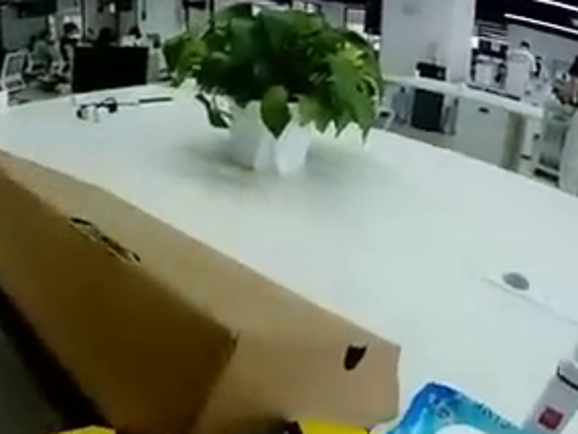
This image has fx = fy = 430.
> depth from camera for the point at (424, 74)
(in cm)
about 487.6cm
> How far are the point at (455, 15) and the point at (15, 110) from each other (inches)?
about 208.5in
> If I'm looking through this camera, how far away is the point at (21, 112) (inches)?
about 47.8in
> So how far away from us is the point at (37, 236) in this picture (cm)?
about 13.4cm
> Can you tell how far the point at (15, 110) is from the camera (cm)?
about 123.5cm
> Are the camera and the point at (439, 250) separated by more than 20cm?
yes
